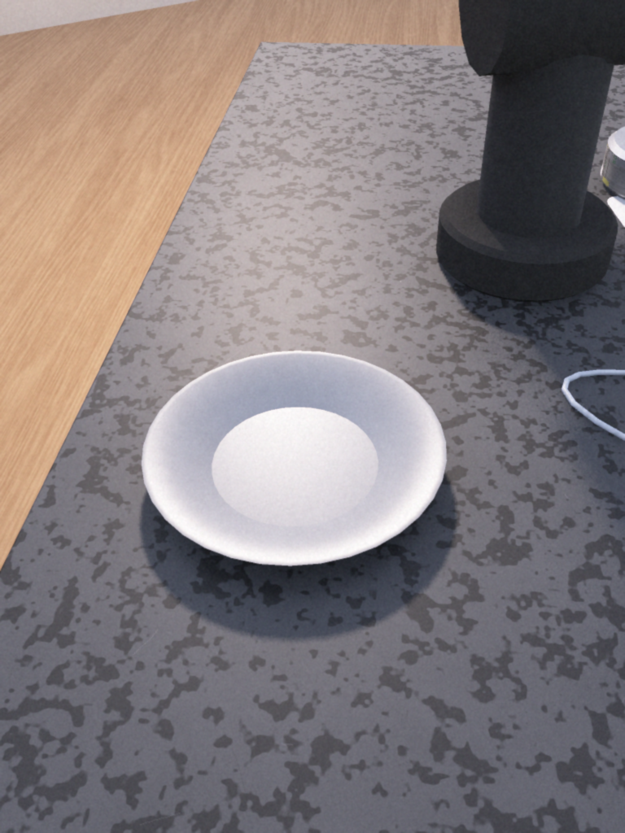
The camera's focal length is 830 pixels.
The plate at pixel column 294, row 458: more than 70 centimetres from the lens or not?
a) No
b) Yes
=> a
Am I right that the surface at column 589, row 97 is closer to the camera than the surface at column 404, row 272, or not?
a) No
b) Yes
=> b
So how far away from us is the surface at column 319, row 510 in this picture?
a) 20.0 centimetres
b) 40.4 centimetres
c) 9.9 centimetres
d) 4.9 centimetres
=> b
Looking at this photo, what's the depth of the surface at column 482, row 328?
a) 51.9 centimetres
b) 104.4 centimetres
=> a
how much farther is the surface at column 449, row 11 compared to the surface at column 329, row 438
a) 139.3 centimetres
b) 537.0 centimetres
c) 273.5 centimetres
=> c
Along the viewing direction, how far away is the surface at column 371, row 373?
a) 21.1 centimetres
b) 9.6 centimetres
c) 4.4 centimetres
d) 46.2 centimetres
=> d
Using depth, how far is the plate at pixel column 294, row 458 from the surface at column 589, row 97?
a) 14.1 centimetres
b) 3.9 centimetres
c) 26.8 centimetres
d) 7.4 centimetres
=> c
